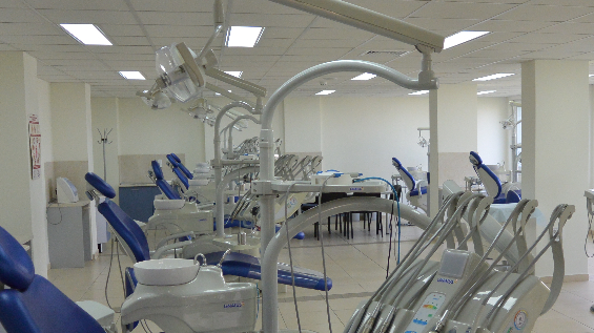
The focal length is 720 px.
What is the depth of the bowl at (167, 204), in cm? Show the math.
Edges: (153, 204), (184, 204)
Physical size ~ 24.3 cm
Size in the image = 184 - 153 = 31 px
Distance from the camera = focal length * physical size / size in the image = 720 * 24.3 / 31 = 564.4 cm
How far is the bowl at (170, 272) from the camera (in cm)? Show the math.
Edges: (133, 267), (200, 267)
Physical size ~ 25.3 cm
Size in the image = 200 - 133 = 67 px
Distance from the camera = focal length * physical size / size in the image = 720 * 25.3 / 67 = 271.9 cm
